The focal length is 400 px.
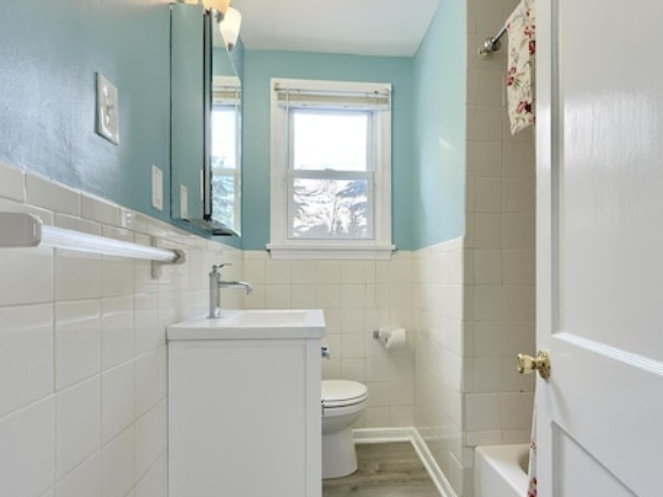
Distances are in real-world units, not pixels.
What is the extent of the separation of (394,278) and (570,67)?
1.87 metres

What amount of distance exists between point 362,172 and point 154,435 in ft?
6.42

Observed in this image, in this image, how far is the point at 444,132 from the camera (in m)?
1.99

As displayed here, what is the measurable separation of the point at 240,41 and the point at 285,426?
7.26ft

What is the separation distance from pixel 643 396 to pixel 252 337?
99 centimetres

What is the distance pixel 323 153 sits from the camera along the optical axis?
2644 mm

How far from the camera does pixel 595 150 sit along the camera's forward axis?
0.65 m

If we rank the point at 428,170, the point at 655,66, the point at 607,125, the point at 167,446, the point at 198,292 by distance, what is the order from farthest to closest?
the point at 428,170 → the point at 198,292 → the point at 167,446 → the point at 607,125 → the point at 655,66

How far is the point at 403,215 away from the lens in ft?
8.48

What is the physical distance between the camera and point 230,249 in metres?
2.21

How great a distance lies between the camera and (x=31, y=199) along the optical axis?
0.63 meters

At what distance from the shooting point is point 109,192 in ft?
2.93

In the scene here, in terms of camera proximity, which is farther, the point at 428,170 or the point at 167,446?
the point at 428,170

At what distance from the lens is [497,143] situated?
67.8 inches

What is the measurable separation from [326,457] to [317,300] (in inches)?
35.6

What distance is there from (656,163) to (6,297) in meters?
0.89

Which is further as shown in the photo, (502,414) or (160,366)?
(502,414)

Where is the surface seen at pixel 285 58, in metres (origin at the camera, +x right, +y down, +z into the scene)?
(-0.28, -1.18, 2.59)

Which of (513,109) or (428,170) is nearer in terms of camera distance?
(513,109)

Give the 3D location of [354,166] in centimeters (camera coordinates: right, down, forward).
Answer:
(16, -53, 265)

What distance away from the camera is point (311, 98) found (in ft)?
8.45

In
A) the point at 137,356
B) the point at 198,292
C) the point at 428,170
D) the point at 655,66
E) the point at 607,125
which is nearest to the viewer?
the point at 655,66

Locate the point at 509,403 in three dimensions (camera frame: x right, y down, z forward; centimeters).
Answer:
(77, 67, 166)
